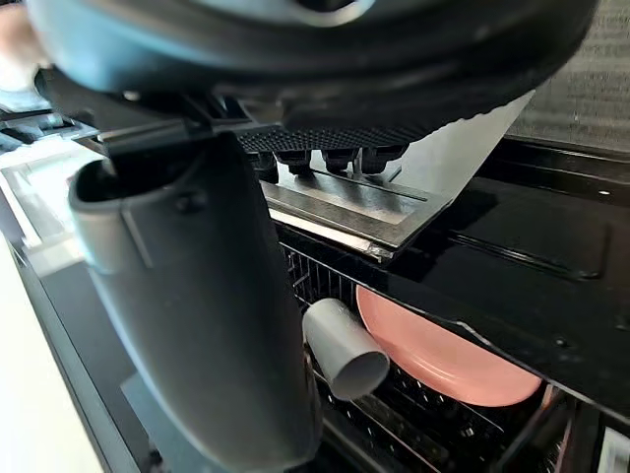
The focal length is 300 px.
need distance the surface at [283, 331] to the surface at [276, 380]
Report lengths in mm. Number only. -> 11
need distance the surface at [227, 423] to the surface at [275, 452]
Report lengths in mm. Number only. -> 17
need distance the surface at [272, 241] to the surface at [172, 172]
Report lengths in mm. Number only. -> 24
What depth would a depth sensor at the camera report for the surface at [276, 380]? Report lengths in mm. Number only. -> 67
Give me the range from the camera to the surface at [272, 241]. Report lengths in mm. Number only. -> 65
